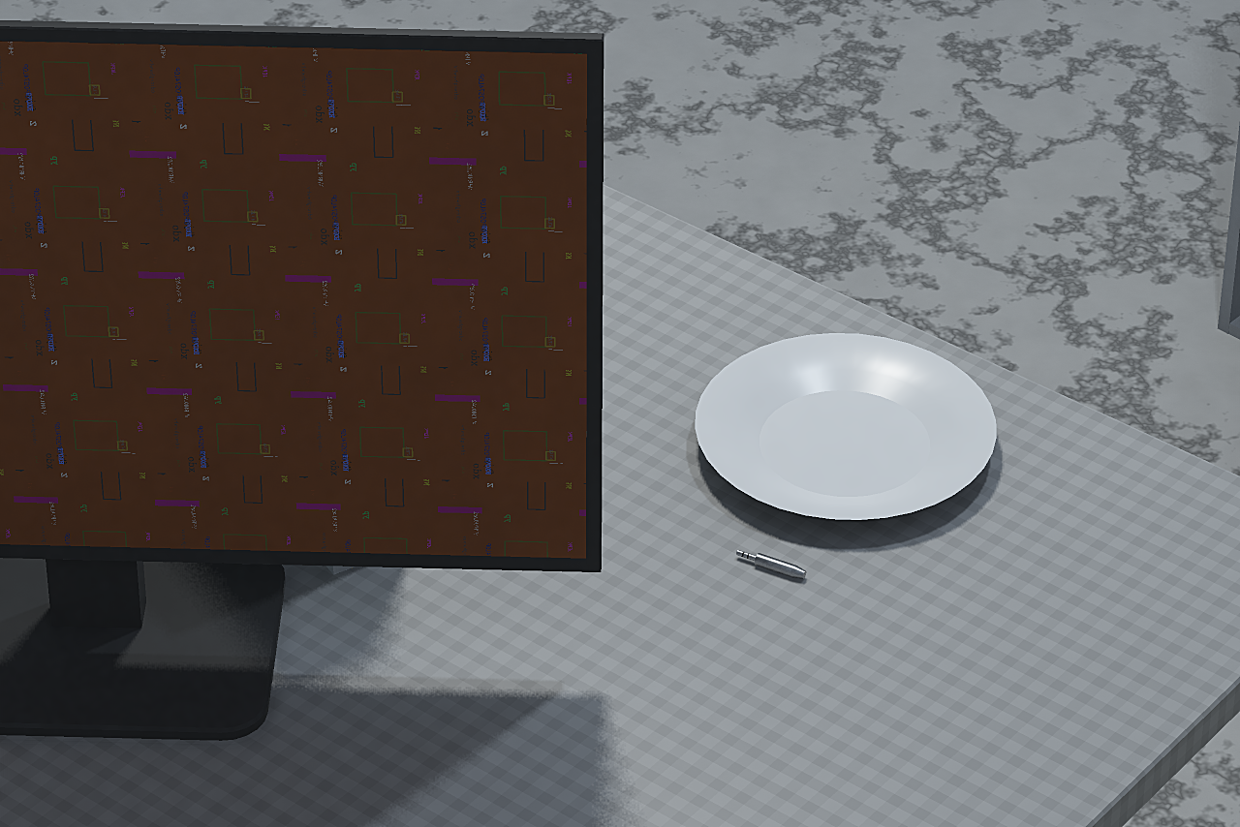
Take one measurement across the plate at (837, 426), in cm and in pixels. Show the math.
Real size ≈ 19.2 cm
Edges: (695, 426), (995, 426)
Apparent size = 995 − 695 = 300 px
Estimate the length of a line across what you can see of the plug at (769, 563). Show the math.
Real size ≈ 4.7 cm
Edges: (736, 552), (805, 575)
Apparent size = √((805 − 736)² + (575 − 552)²) = 73 px
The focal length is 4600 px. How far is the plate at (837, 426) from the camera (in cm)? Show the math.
Distance = focal length × real size / apparent size = 4600 × 19.2 / 300 = 294.4 cm
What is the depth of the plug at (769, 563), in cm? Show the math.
Distance = focal length × real size / apparent size = 4600 × 4.7 / 73 = 296.2 cm
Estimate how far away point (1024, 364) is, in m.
4.436
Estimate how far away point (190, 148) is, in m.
2.568
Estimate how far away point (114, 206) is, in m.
2.594
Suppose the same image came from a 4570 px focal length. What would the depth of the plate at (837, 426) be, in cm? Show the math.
Distance = focal length × real size / apparent size = 4570 × 19.2 / 300 = 292.5 cm
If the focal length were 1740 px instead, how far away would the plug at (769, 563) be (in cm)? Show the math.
Distance = focal length × real size / apparent size = 1740 × 4.7 / 73 = 112.0 cm
